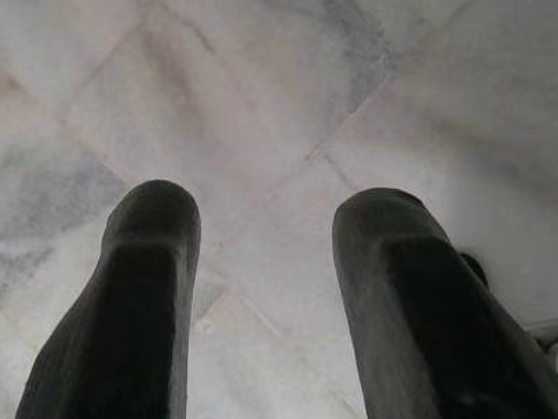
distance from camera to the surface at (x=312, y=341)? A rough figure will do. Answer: Looks like 66 cm.
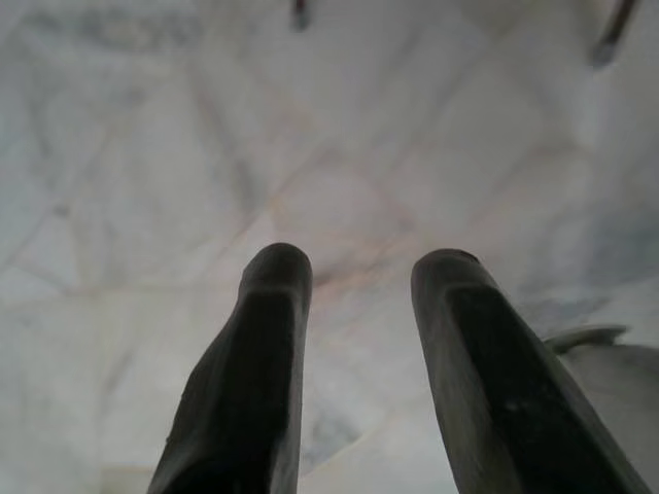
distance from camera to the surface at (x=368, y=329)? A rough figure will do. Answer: Looks like 64 cm.
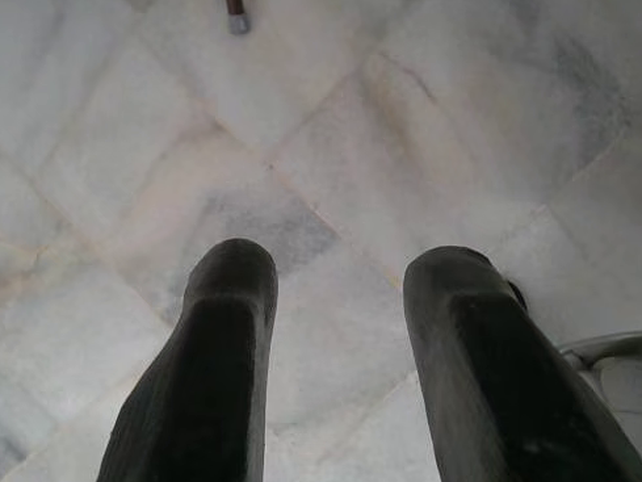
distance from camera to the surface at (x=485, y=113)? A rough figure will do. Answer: Looks like 62 cm.
